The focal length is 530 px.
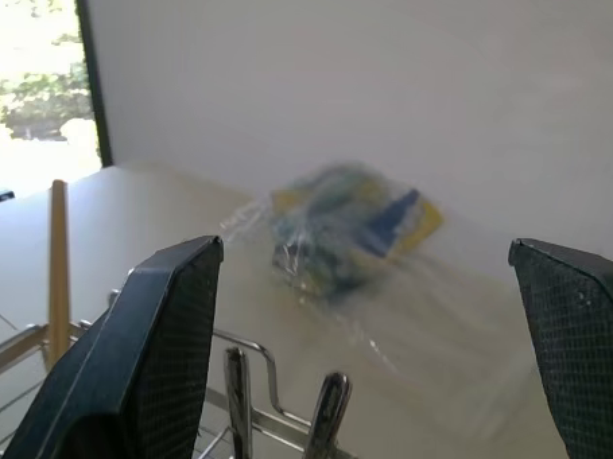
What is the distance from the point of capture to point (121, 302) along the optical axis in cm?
7.0

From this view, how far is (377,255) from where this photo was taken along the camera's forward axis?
24.02 inches

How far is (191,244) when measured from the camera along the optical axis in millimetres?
94

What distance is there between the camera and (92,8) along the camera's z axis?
1059mm

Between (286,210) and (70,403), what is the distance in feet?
1.871

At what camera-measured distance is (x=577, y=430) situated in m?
0.079

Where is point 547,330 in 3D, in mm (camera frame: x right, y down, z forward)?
(40, 17, 89)

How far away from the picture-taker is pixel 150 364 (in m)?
0.063

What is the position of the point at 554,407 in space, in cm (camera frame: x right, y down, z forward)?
(4.0, 2.8, 8.6)

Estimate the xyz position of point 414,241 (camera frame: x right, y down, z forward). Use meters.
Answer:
(0.126, 0.014, 0.627)

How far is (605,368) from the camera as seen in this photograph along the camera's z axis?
72mm

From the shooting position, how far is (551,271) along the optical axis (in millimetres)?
88

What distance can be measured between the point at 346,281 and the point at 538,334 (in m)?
0.478

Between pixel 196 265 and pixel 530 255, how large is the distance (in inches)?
2.31

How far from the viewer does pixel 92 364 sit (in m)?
0.061
